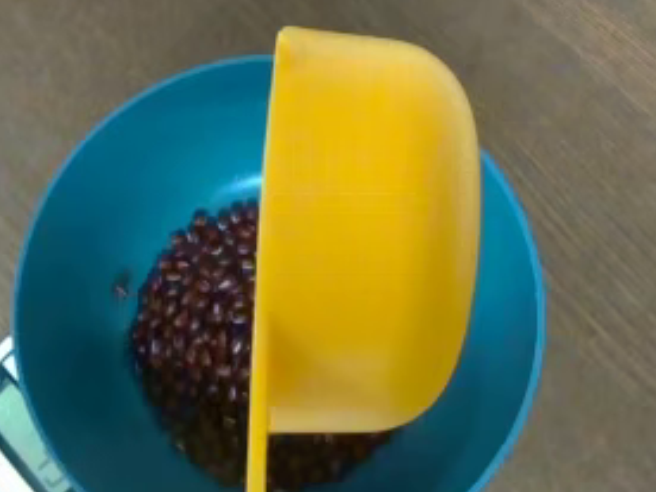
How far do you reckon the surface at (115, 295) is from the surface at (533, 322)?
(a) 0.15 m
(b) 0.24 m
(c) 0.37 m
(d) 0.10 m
a
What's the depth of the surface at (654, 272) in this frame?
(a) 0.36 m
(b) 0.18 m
a
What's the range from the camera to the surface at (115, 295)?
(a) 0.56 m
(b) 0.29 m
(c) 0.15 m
b
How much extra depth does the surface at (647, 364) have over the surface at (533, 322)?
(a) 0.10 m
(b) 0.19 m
a
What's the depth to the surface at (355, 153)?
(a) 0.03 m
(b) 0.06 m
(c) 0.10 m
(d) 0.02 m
c
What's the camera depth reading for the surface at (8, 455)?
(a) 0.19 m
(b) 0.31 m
b
